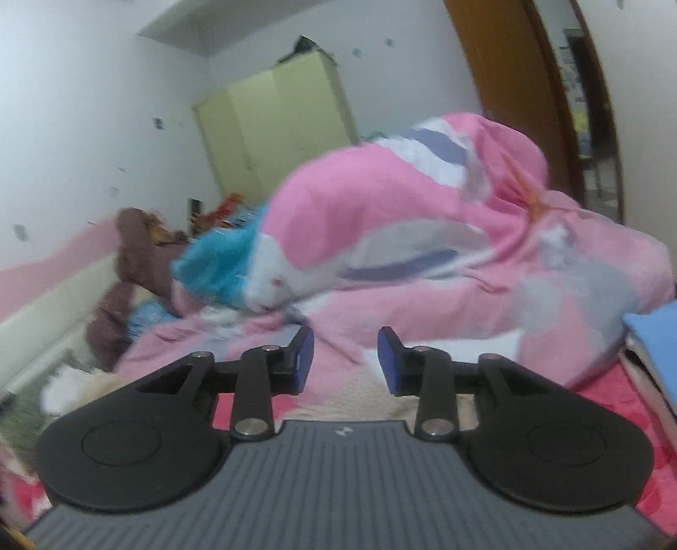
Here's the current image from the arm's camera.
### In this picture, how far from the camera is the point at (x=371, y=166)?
54.8 cm

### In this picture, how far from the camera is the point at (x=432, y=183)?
51.4 cm

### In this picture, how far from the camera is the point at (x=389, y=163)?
53.5 cm

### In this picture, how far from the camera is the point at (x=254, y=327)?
72.3 cm

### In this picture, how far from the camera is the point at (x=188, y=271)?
81.7 cm

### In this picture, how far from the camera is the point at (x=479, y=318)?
42.9 cm

